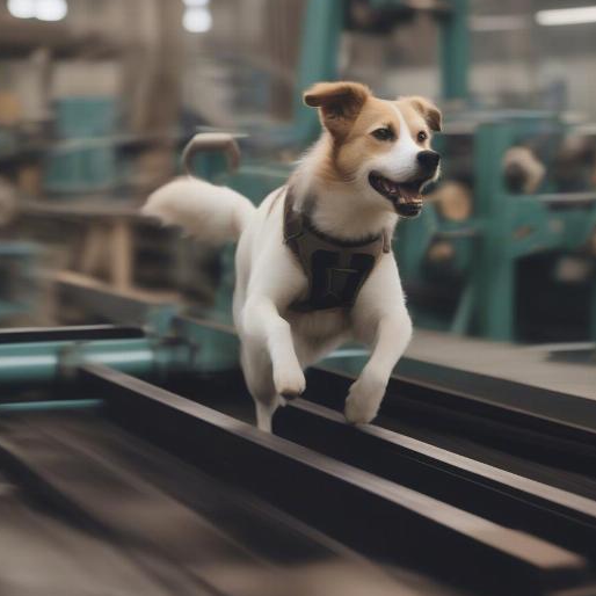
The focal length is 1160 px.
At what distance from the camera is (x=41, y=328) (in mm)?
3952

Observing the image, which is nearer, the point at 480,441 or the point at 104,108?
the point at 480,441

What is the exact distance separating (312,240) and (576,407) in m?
0.91

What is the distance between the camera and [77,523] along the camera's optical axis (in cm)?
205

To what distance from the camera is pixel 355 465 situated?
277 cm

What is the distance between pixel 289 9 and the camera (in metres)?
12.6

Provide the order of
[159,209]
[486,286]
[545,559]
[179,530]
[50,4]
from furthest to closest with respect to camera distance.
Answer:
[50,4] > [486,286] > [159,209] > [179,530] > [545,559]

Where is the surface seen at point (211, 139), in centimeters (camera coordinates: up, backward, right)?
(50, -360, -27)

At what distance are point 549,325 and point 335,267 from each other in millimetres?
4707

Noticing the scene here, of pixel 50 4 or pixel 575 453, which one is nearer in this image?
pixel 575 453

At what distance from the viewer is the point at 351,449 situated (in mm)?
2804

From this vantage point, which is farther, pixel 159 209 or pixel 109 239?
pixel 109 239

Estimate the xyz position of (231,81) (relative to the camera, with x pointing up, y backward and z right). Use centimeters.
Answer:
(184, -982, -57)

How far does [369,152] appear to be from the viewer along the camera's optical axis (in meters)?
2.64

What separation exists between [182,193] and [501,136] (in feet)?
8.29

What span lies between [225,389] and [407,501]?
1879 mm

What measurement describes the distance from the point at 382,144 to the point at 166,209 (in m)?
0.87

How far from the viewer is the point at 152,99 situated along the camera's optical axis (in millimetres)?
10509

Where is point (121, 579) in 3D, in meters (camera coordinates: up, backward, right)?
(-0.42, -1.73, -0.26)

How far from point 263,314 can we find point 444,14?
395 cm

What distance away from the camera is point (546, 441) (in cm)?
299

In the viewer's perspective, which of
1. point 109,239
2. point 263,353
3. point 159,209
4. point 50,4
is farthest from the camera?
point 50,4

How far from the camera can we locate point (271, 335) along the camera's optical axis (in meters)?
2.59
